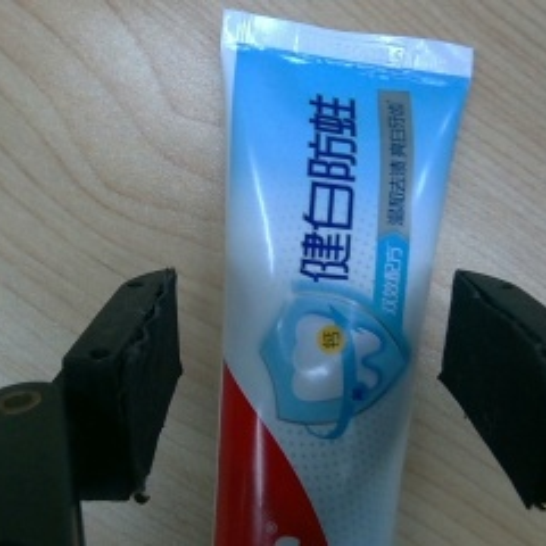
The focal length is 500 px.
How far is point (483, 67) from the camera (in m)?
0.121
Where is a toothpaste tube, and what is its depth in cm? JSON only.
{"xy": [346, 101], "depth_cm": 11.1}
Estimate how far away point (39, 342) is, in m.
0.123
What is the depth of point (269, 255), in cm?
10.2
